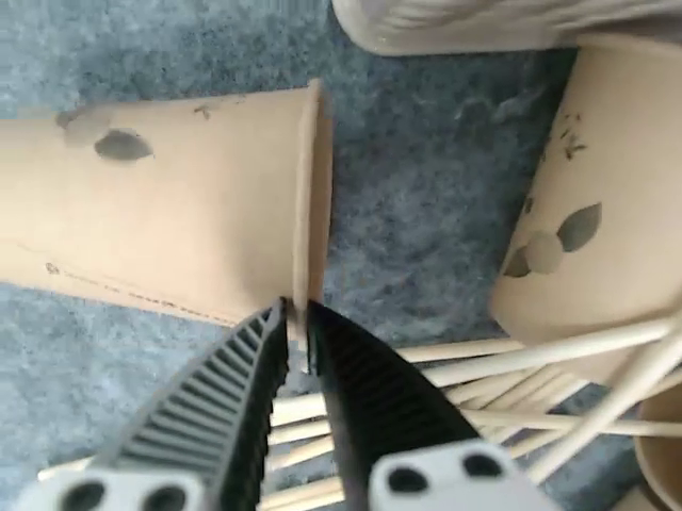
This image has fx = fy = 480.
Q: More than 21 cm between the camera and the paper cup seen at (150, 203)?
A: No.
Q: what is distance of the spot at pixel (391, 250) to the camera
Give it in centimetres. No need to be exact.
A: 16 cm.
Q: Which of the spot at pixel (177, 72) or the spot at pixel (353, 251) is the shorter distance from the camera?
A: The spot at pixel (177, 72).
Q: What is the distance between the camera and the spot at pixel (157, 238), in centimetres? No need to be exact.
A: 14 cm.
Q: What is the direct line distance between the paper cup seen at (150, 203) and the spot at pixel (391, 250), in centimetres? No need to be exact.
A: 8 cm.
